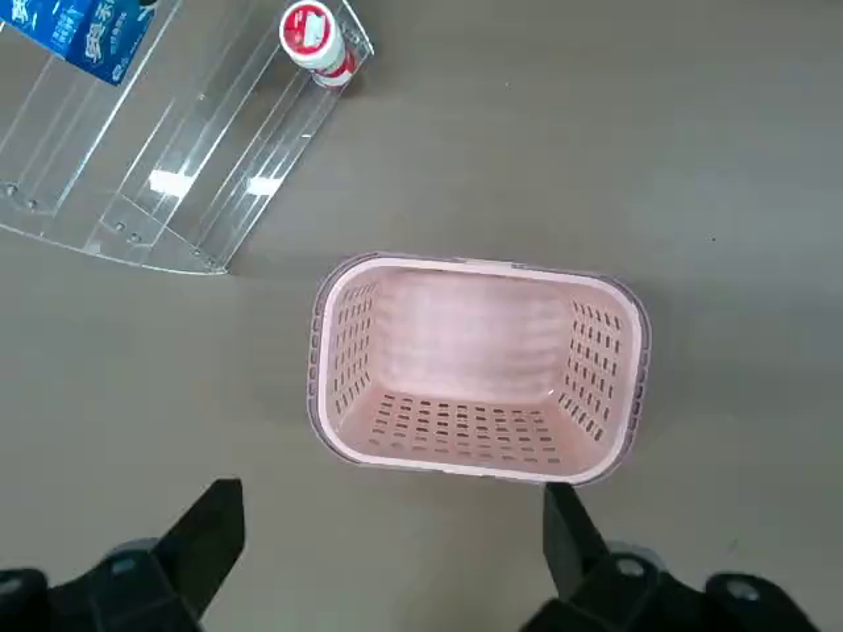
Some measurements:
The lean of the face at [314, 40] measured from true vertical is 88°.
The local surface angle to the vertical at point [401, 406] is 7°.
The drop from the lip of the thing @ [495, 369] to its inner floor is 171mm.
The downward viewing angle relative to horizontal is 81°.
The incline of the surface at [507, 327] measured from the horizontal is 1°.
